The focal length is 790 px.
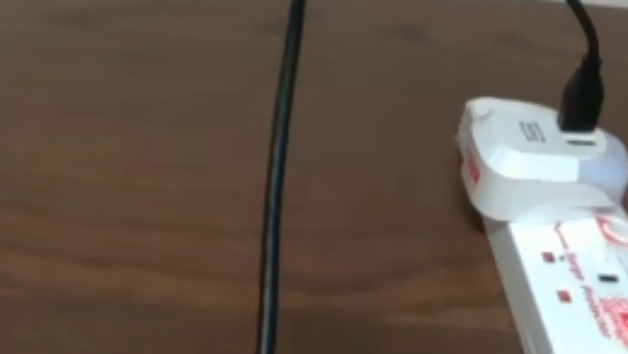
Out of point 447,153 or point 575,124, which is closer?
point 575,124

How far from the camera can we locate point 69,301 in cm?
31.7

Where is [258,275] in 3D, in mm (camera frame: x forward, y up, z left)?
(338, -41, 23)

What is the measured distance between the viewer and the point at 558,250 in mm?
334

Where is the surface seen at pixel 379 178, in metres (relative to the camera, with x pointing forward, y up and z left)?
(0.398, 0.000, -0.033)

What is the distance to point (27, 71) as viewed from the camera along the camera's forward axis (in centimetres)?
44.9

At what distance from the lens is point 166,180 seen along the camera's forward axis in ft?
1.25

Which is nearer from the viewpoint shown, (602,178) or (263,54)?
(602,178)

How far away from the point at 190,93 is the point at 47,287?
6.24 inches

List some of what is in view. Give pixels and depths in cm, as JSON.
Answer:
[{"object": "white adapter", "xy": [544, 149], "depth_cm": 33.5}]

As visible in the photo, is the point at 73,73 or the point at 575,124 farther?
the point at 73,73

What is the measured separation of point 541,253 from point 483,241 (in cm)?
3.9

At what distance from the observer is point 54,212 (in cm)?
35.7

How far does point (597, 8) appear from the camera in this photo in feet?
1.97

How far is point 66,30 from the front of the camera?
49.3cm

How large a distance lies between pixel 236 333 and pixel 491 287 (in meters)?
0.11

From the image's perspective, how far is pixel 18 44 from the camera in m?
0.47

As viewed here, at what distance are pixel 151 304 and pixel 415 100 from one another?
212 mm
